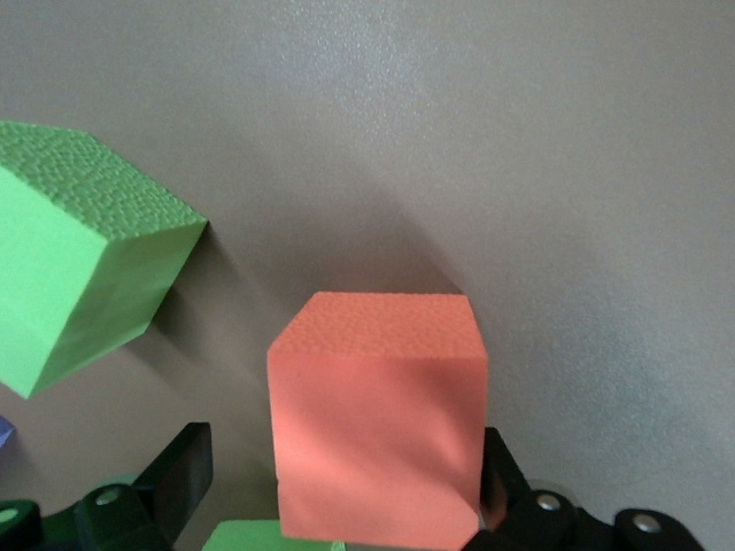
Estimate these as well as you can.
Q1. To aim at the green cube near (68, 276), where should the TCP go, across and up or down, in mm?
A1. 68 mm left and 68 mm up, then it's aligned.

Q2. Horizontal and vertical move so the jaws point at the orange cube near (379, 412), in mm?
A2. Slide 13 mm right and 31 mm up.

